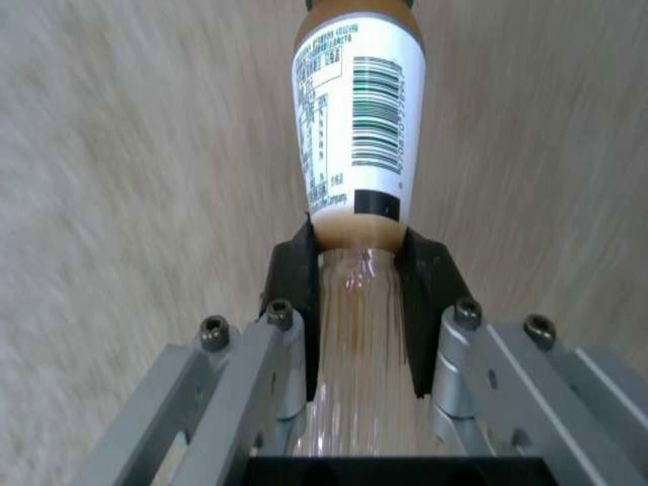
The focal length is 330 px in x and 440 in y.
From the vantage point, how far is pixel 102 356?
0.723ft

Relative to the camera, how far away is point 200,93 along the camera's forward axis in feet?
0.81

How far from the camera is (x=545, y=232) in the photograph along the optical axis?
193 mm

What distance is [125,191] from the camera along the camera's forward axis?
0.24m

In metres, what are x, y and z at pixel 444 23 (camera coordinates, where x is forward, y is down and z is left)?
(0.220, -0.110, -0.080)

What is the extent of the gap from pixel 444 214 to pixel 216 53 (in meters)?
0.19

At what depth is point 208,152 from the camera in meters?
0.24

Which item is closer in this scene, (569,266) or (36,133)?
(569,266)

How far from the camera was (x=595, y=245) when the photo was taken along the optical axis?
0.20m

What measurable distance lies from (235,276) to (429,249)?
142mm

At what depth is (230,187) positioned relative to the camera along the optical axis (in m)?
0.23

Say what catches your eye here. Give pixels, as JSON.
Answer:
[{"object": "clear ribbed bottle", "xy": [358, 136]}]

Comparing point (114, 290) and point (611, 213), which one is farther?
point (114, 290)

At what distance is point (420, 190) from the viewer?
0.670 feet

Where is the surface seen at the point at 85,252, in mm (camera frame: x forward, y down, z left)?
(239, 5, 175)

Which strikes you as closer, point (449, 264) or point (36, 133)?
point (449, 264)

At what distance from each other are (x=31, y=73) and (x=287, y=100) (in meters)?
0.24

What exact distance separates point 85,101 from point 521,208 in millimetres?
329
